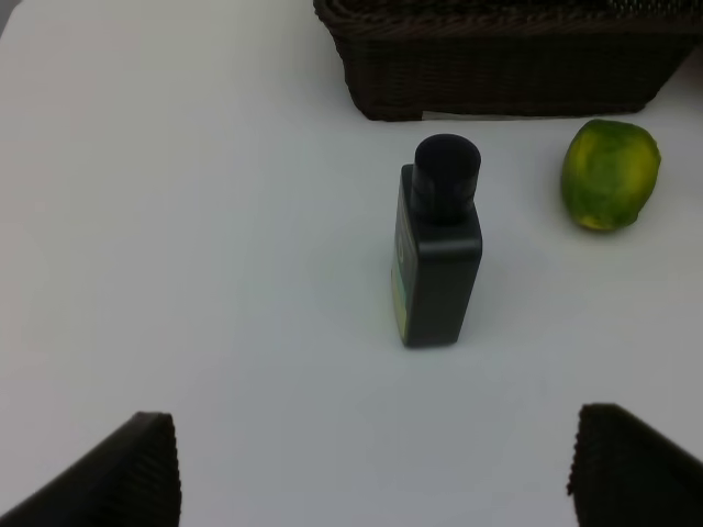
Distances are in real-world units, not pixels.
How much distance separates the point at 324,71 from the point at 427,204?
0.283m

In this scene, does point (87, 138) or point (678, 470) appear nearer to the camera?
point (678, 470)

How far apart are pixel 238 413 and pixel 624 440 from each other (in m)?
0.308

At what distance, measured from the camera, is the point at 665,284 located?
444 mm

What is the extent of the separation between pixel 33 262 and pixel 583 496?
16.39 inches

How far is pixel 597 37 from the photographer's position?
458mm

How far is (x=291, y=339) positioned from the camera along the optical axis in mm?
414

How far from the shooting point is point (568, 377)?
0.402 m

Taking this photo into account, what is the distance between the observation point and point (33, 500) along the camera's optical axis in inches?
3.53

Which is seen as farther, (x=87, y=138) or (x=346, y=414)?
(x=87, y=138)

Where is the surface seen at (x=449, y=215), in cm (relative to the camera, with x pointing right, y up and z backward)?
(4.6, 2.5, -32.9)

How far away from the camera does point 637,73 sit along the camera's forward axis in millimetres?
491

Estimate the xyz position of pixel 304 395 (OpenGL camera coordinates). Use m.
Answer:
(-0.031, -0.076, -0.392)

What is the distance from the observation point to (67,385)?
0.393m

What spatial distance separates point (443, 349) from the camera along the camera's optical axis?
41.2cm

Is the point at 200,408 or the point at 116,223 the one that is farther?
the point at 116,223

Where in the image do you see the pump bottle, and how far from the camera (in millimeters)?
[436, 251], 334 millimeters

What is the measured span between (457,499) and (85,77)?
44.4cm
